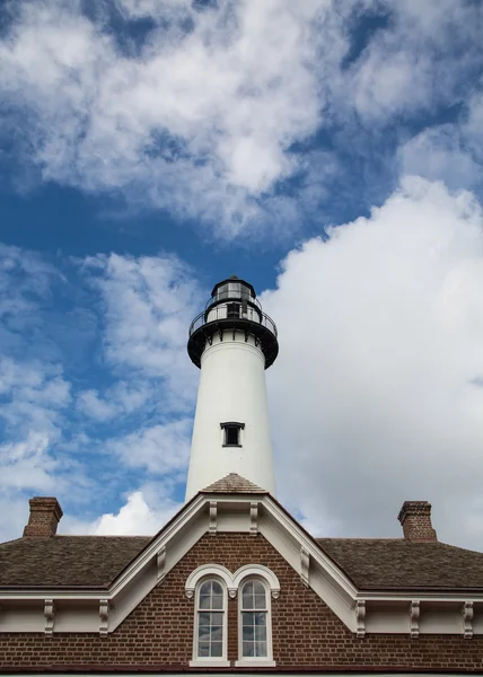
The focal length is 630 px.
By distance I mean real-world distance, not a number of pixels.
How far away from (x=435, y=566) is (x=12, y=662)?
33.2ft

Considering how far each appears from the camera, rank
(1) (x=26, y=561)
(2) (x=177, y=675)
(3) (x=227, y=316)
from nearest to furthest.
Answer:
(2) (x=177, y=675) → (1) (x=26, y=561) → (3) (x=227, y=316)

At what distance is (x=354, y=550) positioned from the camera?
17.5 meters

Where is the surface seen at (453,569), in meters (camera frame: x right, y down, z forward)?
(5.30, 5.78, 15.77)

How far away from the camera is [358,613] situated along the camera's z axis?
1370cm

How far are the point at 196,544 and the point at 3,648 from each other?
4571 millimetres

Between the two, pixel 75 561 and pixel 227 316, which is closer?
pixel 75 561

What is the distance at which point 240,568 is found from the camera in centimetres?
1447

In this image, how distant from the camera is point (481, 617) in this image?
13969 mm

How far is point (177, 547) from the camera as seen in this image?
14.7m

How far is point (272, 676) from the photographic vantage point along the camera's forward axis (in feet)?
43.3

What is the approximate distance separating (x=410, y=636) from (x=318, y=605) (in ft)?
6.76

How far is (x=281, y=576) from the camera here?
14.5 meters

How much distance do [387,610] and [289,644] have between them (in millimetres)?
2306

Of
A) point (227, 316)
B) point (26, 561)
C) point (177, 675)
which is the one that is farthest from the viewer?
point (227, 316)

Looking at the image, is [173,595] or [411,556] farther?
[411,556]

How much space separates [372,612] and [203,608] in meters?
3.76

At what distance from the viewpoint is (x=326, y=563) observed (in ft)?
46.4

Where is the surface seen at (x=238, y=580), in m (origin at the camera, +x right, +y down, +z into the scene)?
(-0.06, 5.50, 14.30)

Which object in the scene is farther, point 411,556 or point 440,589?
point 411,556

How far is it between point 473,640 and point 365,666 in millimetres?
2520

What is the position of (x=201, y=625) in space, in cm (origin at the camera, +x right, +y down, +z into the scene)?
(-88, 634, 1391)

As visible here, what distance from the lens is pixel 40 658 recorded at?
13266 mm
